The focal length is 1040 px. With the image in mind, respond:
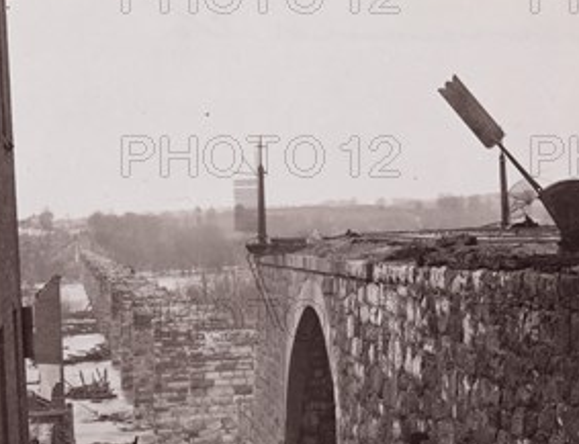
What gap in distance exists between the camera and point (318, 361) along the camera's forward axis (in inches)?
572

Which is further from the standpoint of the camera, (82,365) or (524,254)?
(82,365)

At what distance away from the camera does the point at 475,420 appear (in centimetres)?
730

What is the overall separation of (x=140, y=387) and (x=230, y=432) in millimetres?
2729

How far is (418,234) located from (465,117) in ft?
22.8

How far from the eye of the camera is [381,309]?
964 cm

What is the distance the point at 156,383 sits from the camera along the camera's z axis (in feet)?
71.7

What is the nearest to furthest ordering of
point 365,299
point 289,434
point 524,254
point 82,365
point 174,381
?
point 524,254
point 365,299
point 289,434
point 174,381
point 82,365

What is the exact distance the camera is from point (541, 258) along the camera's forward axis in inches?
258

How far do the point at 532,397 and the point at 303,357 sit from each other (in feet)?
26.3

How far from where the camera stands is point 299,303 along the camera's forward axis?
13.3 metres

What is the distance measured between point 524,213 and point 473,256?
5.80m

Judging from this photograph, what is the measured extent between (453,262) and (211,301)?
3460 centimetres

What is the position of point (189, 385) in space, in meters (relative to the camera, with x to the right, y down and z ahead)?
(-2.11, 3.45, 21.83)

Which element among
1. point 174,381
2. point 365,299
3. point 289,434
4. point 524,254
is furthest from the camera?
point 174,381

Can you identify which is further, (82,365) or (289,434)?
(82,365)

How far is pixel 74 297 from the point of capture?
221 ft

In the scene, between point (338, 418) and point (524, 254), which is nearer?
point (524, 254)

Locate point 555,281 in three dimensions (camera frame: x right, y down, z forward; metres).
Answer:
(1.56, 0.35, 6.02)

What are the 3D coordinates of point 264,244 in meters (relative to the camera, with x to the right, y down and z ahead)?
(-0.38, 0.36, 16.37)

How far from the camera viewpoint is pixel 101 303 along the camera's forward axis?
128ft

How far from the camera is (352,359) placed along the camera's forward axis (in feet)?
34.6

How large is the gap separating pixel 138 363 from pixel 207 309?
431 centimetres
